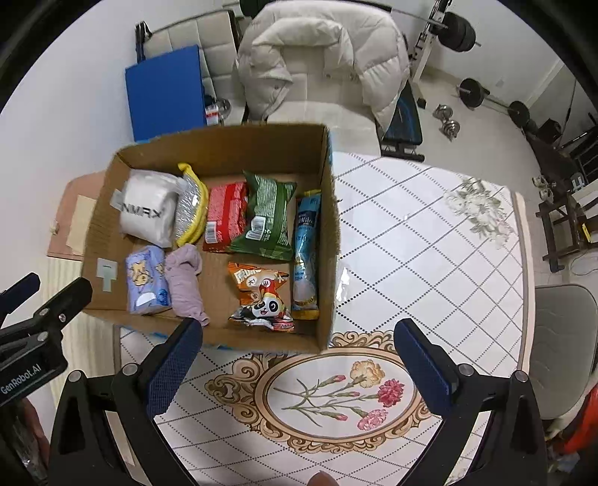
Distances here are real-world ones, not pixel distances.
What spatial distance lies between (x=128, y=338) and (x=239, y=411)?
22.6 centimetres

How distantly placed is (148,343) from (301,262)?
0.283 metres

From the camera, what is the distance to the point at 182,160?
0.295 meters

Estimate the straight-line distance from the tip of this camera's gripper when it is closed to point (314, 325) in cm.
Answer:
16.6

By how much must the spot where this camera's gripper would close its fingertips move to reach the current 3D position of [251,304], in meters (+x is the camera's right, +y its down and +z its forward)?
(-0.052, 0.020, 0.119)

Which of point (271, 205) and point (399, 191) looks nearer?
point (271, 205)

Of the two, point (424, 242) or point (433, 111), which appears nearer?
point (424, 242)

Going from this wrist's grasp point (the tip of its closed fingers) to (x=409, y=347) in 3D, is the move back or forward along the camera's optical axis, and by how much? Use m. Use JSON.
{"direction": "back", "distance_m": 0.039}

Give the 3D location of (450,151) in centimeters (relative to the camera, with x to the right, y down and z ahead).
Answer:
(99.7, -66.7, 114.9)

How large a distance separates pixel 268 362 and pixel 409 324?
0.797ft

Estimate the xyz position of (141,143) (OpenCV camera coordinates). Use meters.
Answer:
(-0.224, -0.158, 0.245)

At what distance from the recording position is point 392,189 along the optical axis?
1.096 feet

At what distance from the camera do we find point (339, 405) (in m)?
0.273

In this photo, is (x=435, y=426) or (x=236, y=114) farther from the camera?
(x=236, y=114)

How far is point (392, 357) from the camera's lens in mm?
285

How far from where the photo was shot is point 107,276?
0.865 feet

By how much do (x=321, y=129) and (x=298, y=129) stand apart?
2.8cm

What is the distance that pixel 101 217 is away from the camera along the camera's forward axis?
24.9cm

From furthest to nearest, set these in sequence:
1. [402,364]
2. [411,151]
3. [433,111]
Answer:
[433,111] → [411,151] → [402,364]

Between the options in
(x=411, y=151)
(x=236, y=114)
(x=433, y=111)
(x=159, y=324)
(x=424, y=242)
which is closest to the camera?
(x=159, y=324)

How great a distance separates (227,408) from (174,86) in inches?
35.61

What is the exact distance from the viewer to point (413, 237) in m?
0.318

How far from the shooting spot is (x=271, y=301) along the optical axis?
0.248m

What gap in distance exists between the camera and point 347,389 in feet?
0.908

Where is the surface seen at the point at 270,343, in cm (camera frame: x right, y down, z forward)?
(-2.6, 8.7, 21.2)

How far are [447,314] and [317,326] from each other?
211 mm

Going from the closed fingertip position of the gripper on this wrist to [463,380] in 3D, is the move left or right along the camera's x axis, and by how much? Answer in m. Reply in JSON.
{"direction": "right", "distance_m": 0.060}
